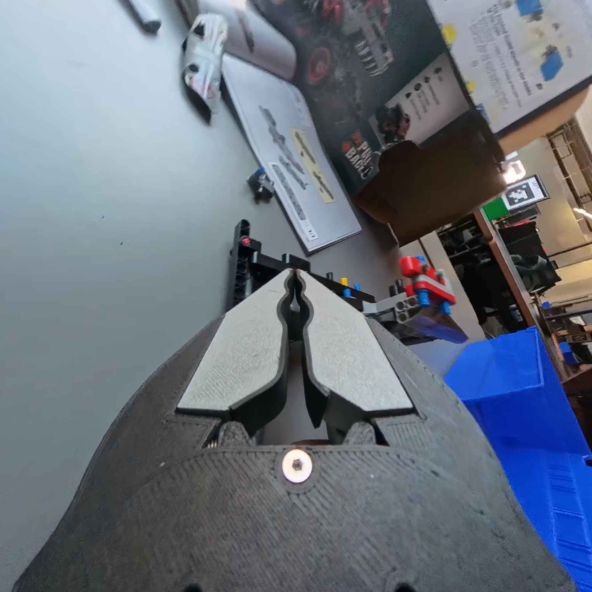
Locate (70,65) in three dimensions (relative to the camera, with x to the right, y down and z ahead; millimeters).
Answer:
(-117, -120, 129)

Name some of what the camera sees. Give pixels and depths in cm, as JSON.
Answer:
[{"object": "black lego chassis", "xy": [253, 266], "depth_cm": 14.7}]

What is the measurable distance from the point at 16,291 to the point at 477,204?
40.2 centimetres

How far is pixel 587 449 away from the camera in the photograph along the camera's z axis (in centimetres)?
37.6

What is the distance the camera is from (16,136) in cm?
10.5

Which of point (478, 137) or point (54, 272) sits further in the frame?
point (478, 137)

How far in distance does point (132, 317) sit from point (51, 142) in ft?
0.29

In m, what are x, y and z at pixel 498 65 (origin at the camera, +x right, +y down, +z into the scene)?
(0.267, -0.303, 0.327)

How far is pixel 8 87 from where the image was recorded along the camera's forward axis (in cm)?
10.8

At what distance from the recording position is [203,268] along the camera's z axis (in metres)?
0.14

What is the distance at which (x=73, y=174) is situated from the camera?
11.5 cm

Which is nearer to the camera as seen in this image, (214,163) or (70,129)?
(70,129)

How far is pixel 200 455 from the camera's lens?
51 mm

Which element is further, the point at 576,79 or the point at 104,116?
the point at 576,79

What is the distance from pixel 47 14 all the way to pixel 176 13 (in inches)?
4.43

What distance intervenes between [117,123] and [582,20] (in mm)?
547

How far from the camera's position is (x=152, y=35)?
0.17 m

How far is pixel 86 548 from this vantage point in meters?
0.04
